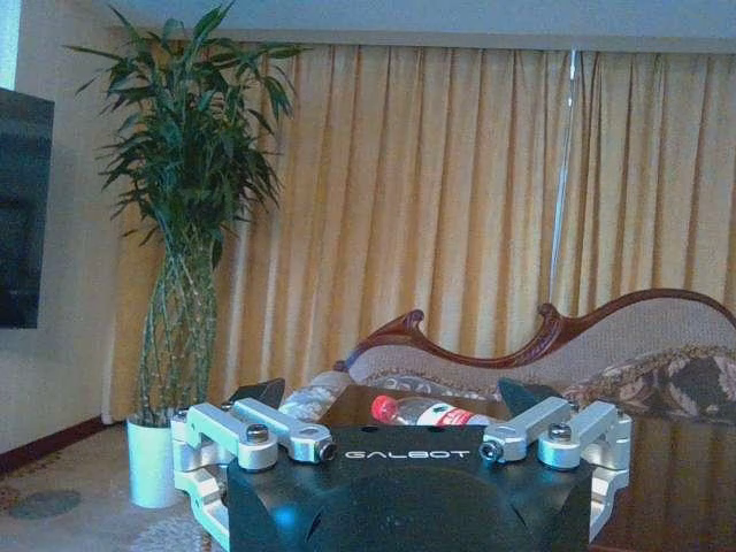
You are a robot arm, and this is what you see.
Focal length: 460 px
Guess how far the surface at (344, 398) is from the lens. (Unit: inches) Around 29.1 inches.
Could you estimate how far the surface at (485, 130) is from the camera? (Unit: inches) Around 97.9 inches.
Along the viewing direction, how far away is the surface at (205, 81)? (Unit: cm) Around 201.6 centimetres.
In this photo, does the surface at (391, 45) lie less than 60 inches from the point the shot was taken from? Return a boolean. False
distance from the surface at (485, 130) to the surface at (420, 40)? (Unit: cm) Around 60.4 centimetres.
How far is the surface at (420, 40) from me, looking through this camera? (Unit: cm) Around 245.5 centimetres.
